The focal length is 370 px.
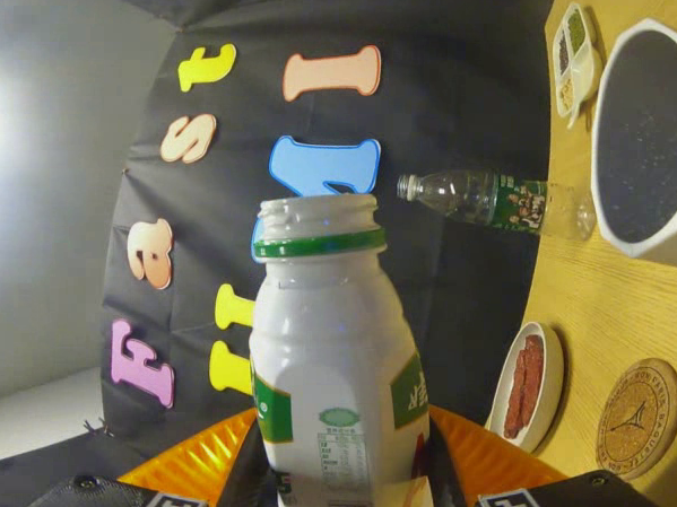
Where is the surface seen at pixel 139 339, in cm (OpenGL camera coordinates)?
(-64.0, -30.9, -103.8)

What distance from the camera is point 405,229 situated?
2.559ft

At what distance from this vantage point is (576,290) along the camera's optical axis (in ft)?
1.08

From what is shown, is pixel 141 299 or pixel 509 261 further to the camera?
pixel 141 299

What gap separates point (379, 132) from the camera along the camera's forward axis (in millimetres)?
828

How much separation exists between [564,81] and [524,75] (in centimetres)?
36.2

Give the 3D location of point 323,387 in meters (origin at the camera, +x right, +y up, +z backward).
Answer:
(-0.004, -0.039, -0.088)

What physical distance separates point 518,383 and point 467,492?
1.225ft

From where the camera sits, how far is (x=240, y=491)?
0.264ft

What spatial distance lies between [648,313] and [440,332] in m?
0.56

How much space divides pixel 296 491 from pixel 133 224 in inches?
48.48

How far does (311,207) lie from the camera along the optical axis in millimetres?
93

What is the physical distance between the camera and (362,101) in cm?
84.9

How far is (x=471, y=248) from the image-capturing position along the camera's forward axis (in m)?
0.72

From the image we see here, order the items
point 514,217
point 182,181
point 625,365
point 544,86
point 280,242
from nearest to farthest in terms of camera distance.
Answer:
point 280,242
point 625,365
point 514,217
point 544,86
point 182,181

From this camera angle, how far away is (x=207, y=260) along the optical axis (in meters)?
0.97

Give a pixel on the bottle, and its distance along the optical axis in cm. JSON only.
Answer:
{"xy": [339, 385], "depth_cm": 8.7}

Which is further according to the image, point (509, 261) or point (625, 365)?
point (509, 261)
